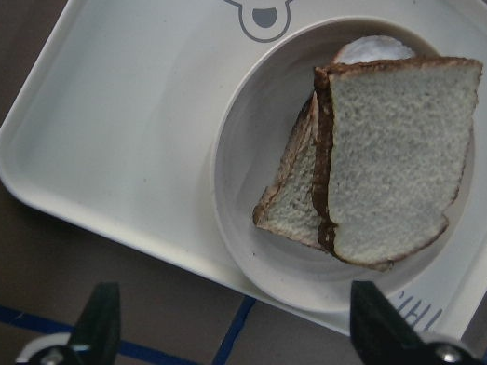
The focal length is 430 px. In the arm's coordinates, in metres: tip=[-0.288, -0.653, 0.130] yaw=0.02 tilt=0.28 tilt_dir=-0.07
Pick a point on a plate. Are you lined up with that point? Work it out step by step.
Plate: pixel (300, 276)
Going straight down, the gripper lands at: (164, 207)
Gap right in the picture ≈ 0.099 m
Gap up in the picture ≈ -0.060 m
Picture right, in the arm's axes = (cos(yaw), sin(yaw)) = (cos(0.02), sin(0.02)) = (1.000, 0.020)
Picture up, in the arm's axes = (-sin(yaw), cos(yaw)) = (-0.020, 1.000)
Move = gap right × picture right + gap up × picture up = 0.099 × (1.000, 0.020) + (-0.060) × (-0.020, 1.000) = (0.100, -0.058) m
New position = tip + move = (-0.288, -0.653) + (0.100, -0.058) = (-0.188, -0.711) m
Length of the move = √(0.100² + (-0.058)²) = 0.116 m
Lined up (within 0.02 m)? 0.116 ≥ 0.02, so no
